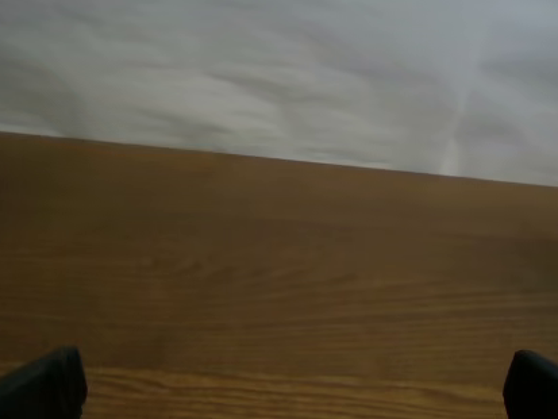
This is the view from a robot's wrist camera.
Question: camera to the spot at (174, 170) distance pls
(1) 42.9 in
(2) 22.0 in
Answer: 2

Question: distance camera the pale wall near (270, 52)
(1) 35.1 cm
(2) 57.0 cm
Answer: 2

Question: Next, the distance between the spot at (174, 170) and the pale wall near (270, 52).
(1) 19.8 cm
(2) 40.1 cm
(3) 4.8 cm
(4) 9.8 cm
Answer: 1

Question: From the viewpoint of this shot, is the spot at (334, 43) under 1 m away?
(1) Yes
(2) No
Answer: 1

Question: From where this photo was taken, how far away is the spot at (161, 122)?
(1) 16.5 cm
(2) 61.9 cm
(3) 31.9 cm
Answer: 2

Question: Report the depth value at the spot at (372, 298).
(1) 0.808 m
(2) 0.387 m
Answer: 2

